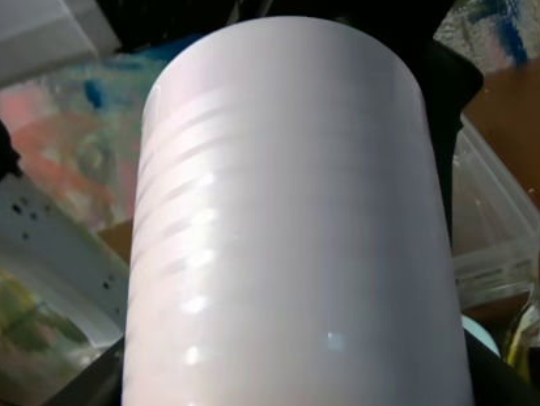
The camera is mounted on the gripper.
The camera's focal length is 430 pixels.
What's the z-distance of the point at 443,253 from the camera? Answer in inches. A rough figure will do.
It's about 3 inches away.
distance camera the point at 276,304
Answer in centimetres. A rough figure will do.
It's 7 centimetres away.
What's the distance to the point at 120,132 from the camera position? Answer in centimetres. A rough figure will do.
96 centimetres from the camera.
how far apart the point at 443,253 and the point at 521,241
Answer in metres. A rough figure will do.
~0.39 metres
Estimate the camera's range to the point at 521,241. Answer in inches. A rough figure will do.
16 inches or so.
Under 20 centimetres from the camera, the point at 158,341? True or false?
true
